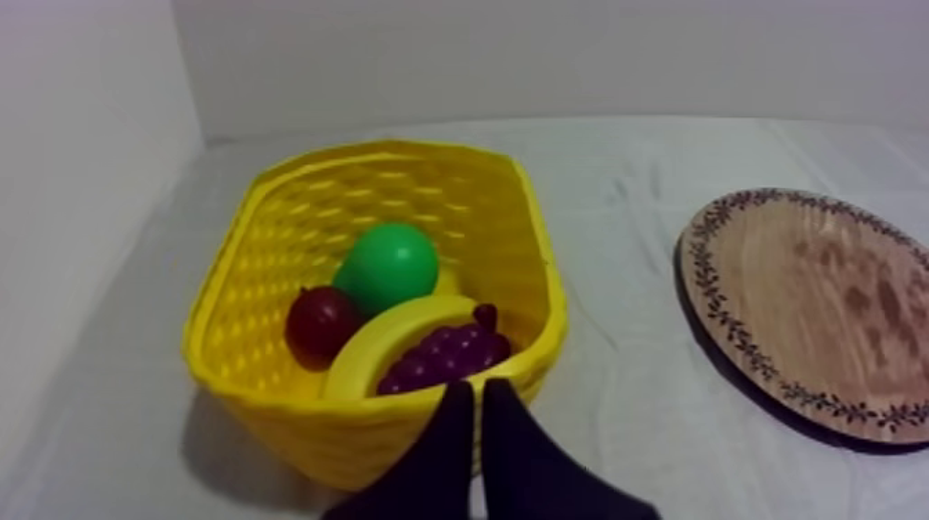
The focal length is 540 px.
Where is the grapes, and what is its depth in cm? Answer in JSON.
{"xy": [444, 358], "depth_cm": 29.7}
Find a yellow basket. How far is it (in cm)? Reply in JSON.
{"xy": [249, 291], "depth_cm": 30.9}
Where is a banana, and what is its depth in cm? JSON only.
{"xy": [385, 349], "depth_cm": 31.8}
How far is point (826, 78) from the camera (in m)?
0.618
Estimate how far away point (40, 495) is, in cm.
26.4
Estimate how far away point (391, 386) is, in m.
0.294
